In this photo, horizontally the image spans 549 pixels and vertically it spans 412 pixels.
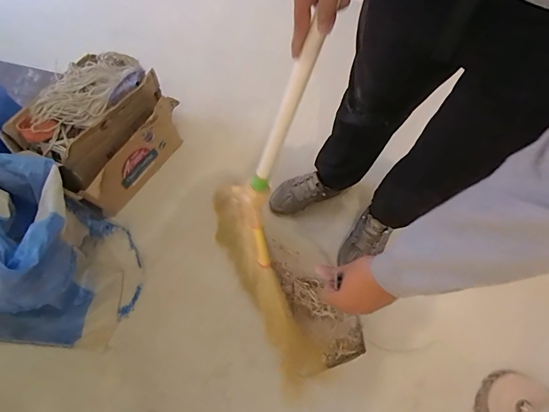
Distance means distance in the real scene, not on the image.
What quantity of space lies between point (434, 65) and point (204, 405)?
94.9 cm

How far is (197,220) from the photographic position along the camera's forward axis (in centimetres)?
113.7

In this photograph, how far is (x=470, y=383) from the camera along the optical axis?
969 millimetres

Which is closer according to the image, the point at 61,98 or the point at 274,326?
the point at 274,326

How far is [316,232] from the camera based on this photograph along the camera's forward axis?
1.149 metres

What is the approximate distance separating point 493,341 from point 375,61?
83.4 cm

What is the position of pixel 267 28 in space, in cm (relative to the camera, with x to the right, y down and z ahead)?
(-2.6, -65.6, 133.0)

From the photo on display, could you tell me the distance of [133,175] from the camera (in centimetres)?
109.8

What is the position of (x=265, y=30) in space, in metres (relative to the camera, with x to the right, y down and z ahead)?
(-0.034, -0.647, 1.329)

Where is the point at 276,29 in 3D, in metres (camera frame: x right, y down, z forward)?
(0.006, -0.652, 1.332)

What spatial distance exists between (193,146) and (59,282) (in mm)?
594

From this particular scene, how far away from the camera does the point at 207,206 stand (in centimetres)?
116.4

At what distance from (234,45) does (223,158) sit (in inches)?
17.48

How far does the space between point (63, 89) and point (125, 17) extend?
97.1 centimetres

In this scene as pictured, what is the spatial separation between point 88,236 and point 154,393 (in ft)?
1.576

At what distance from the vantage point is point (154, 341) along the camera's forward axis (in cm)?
96.9

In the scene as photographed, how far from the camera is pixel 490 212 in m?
0.326

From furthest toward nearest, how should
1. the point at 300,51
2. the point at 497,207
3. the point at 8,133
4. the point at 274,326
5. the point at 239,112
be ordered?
1. the point at 239,112
2. the point at 8,133
3. the point at 274,326
4. the point at 300,51
5. the point at 497,207

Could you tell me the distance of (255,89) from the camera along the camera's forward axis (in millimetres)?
1315

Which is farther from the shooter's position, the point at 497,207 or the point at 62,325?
the point at 62,325

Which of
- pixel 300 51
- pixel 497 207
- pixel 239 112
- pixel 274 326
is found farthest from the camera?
pixel 239 112

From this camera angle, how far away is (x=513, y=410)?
0.926 metres

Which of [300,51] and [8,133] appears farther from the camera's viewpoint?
[8,133]
